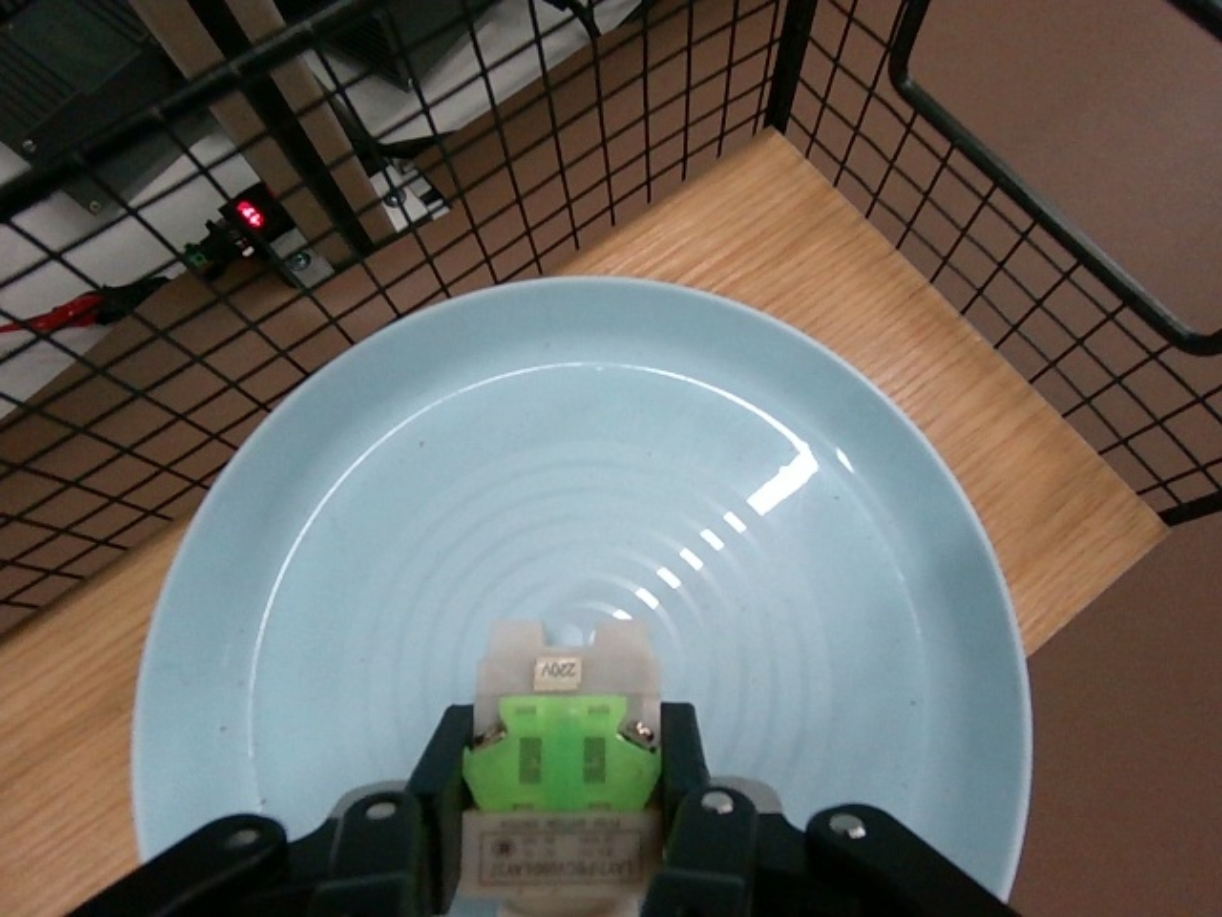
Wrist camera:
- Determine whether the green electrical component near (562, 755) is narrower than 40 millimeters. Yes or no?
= yes
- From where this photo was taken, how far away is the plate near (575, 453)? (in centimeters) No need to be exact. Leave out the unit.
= 19
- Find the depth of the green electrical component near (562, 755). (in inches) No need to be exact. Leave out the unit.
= 5
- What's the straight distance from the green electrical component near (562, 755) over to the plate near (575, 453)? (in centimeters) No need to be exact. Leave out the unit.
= 8
